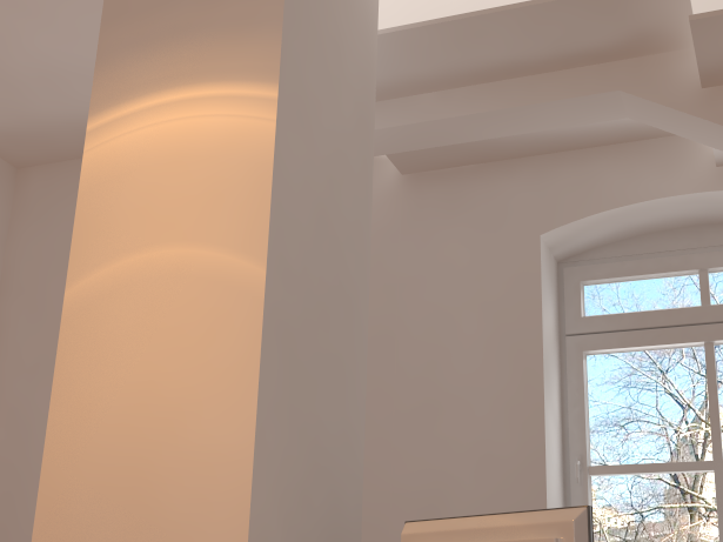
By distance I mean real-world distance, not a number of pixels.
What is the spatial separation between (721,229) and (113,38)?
2.79m

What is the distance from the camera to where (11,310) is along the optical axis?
5575 millimetres

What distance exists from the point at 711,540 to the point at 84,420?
4.22 metres

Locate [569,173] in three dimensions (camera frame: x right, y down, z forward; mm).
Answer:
(924, -433, 4603)

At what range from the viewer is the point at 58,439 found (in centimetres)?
279

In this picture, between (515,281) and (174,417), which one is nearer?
(174,417)

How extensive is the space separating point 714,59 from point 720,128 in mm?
268

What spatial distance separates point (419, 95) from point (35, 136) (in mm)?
2330

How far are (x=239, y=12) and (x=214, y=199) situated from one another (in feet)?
1.94

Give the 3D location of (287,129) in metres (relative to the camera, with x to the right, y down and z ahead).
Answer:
(-0.21, -0.39, 2.94)

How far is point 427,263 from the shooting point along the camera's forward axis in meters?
4.72

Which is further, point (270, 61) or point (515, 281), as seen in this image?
point (515, 281)

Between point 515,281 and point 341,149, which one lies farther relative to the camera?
point 515,281

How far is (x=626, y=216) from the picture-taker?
4.55 metres

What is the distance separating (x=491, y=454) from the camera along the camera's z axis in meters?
4.30

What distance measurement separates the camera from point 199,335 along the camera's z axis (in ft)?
8.97

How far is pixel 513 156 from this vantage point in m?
4.72

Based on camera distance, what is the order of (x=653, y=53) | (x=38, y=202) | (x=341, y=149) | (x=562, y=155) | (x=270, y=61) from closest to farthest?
(x=270, y=61) < (x=341, y=149) < (x=653, y=53) < (x=562, y=155) < (x=38, y=202)

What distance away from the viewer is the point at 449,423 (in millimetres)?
4420

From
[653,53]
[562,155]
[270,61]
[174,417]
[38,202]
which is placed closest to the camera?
[174,417]

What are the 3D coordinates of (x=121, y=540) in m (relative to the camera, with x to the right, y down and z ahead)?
(-0.60, 0.67, 2.61)

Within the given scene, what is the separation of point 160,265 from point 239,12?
0.78 m

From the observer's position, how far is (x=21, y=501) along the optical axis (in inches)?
202
